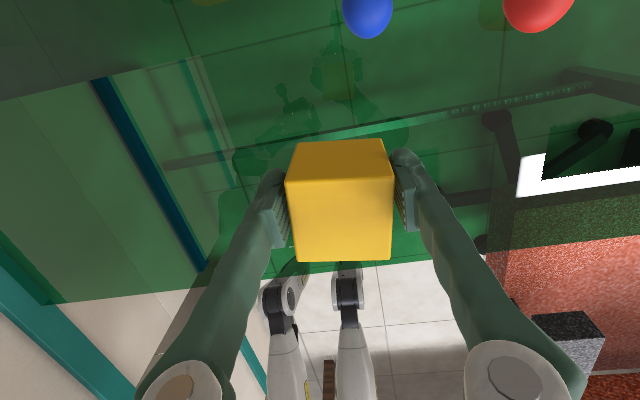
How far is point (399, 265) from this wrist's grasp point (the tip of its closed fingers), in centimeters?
135.6

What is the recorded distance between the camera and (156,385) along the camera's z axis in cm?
7.4

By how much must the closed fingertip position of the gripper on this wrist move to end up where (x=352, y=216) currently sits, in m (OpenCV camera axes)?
(0.005, 0.018, -0.021)

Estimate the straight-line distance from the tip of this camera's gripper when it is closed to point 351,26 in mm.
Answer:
194

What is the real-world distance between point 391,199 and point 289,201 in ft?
0.170

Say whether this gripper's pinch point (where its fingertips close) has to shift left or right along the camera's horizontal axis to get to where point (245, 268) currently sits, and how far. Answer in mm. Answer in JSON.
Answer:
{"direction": "left", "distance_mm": 41}

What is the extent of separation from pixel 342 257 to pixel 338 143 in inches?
2.75

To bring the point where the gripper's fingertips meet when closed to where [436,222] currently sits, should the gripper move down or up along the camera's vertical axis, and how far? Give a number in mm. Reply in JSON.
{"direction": "down", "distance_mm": 17}

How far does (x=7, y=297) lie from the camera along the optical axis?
1.754 ft

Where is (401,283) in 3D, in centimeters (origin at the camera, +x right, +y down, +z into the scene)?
(41.2, 42.2, 149.9)

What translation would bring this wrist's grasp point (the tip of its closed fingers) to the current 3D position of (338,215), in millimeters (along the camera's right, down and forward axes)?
(-2, 17, -21)

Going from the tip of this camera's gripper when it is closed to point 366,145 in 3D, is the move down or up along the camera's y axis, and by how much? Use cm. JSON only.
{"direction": "up", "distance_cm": 2.4}

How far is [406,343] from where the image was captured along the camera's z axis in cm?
174.8

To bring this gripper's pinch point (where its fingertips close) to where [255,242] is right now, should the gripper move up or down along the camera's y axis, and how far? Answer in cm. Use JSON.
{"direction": "down", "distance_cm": 2.7}

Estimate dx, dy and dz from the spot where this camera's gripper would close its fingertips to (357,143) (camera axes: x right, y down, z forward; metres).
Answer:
(0.011, -0.026, 0.006)

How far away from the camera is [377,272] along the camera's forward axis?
1.469m

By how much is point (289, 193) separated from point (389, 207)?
0.051 meters

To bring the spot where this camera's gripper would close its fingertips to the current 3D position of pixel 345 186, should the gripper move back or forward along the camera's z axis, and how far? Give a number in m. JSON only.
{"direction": "back", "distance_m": 0.030}

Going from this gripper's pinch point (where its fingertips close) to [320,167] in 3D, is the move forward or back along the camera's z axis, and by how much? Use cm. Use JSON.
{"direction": "back", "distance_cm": 2.0}

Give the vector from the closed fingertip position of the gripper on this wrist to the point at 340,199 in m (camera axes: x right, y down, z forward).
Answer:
(-0.001, 0.009, -0.026)
